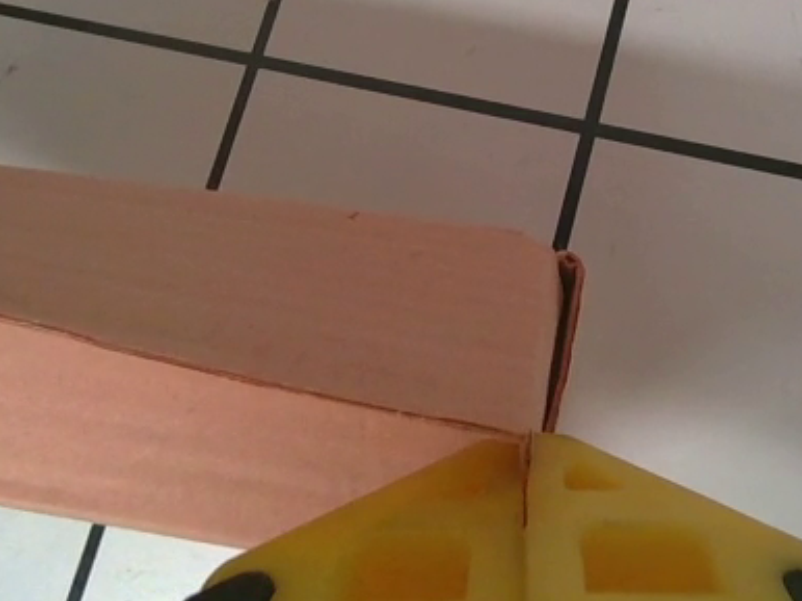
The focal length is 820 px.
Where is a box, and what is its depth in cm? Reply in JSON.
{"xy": [202, 364], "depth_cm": 9.8}
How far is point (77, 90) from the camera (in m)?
0.246
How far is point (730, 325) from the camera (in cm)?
19.8
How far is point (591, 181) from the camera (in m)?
0.212
